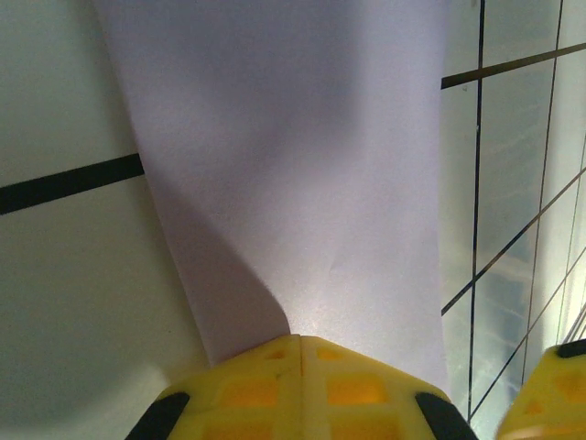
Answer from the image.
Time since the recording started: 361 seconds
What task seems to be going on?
The yellow gripper seems to be reaching for or handling a pale sheet of paper.
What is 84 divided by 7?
84 divided by 7 is 12.
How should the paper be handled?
Pinch it gently by an edge so it doesn't crease or tear.
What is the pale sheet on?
It is on a white tiled surface with dark lines.
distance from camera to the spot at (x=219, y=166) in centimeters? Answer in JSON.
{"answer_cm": 7.9}
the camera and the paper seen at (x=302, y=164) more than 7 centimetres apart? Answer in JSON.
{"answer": true}
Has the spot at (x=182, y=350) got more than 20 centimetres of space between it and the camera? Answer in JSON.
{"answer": false}
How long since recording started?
361 seconds
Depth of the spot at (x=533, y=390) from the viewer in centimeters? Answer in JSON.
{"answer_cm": 11.9}
